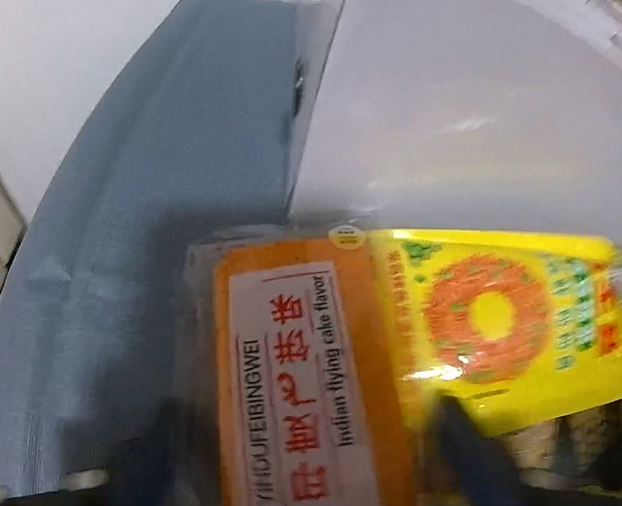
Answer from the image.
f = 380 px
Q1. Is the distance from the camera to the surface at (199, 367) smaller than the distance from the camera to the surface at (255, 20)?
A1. yes

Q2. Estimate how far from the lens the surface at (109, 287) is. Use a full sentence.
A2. The surface at (109, 287) has a depth from the camera of 13.3 centimeters.

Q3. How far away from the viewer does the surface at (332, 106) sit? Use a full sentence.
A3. From the lens, the surface at (332, 106) is about 11.4 centimeters away.

